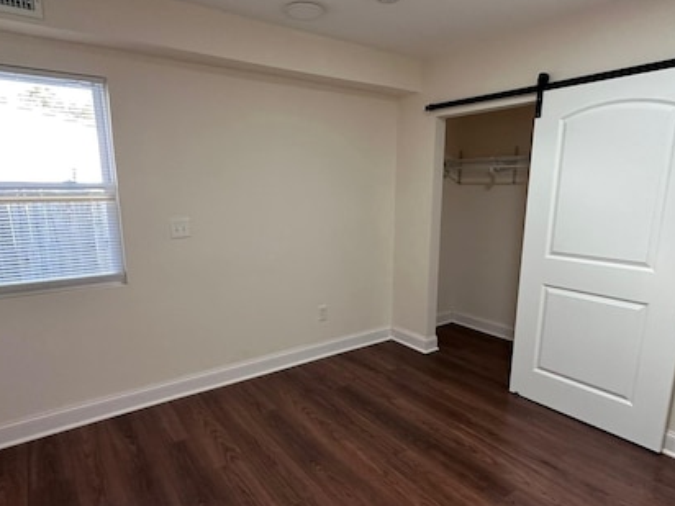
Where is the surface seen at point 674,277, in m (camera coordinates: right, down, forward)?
(1.70, 0.13, 2.11)

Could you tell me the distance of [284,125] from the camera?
307cm

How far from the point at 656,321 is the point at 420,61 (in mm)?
2446

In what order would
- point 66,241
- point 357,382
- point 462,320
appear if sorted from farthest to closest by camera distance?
point 462,320
point 357,382
point 66,241

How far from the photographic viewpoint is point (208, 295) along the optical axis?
9.50 ft

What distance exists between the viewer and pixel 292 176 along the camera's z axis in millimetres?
3156

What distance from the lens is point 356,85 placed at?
3243mm

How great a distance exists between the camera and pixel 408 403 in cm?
274

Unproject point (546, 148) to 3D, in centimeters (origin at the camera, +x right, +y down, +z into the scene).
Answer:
(128, -63, 262)

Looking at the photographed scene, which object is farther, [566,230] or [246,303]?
[246,303]

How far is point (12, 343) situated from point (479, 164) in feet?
12.4

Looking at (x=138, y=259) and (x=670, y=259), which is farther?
(x=138, y=259)

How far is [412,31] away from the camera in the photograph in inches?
111

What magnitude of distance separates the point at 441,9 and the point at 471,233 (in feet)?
7.43

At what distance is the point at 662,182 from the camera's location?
2.14 meters

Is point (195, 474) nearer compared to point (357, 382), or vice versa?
point (195, 474)

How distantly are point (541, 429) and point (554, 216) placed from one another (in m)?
1.28

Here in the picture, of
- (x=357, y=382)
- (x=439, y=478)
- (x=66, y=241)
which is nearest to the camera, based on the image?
(x=439, y=478)

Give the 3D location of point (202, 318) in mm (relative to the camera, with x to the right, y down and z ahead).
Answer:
(-920, 458, 2888)

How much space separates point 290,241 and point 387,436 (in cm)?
156

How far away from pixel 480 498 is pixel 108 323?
224cm

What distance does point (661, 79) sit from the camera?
2.12 m

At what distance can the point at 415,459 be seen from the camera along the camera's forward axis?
2.16 m
